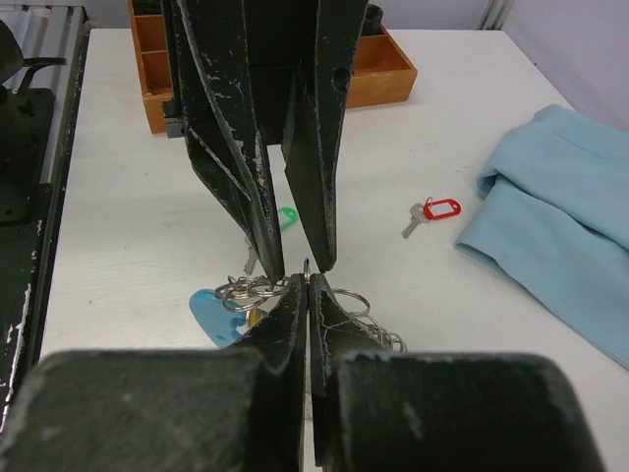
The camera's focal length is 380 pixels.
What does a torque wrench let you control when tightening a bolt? How much torque is applied
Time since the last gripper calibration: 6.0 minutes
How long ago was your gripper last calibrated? 6.0 minutes ago
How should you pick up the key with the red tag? Grip it gently by the red tag and lift it straight up so it doesn't slip.
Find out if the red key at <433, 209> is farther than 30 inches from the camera No
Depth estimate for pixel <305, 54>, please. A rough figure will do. Roughly 6 inches
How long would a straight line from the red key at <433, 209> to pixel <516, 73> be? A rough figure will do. Roughly 14 inches
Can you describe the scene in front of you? I'm looking at a white tabletop with some keys and colored tags on it, and my dark gripper is close to a cluster of metal rings. A folded light blue cloth lies on the right, and a wooden tray with compartments sits at the back. Another dark, scuffed two-fingered tool reaches down from above.
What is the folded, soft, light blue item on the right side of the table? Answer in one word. Cloth
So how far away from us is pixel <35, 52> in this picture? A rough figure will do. Roughly 20 inches
